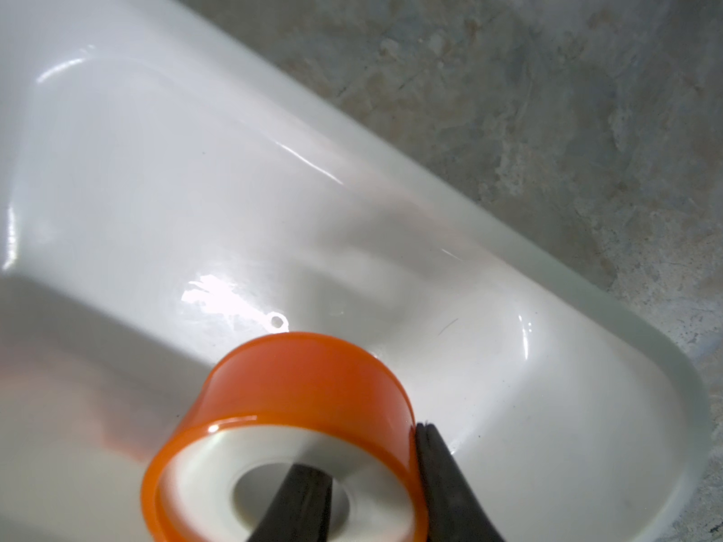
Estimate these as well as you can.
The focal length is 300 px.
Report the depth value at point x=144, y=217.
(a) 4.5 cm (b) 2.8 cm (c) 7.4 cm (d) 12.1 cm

d

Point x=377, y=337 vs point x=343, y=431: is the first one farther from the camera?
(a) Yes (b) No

a

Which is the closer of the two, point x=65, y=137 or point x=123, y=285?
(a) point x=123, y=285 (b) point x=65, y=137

b

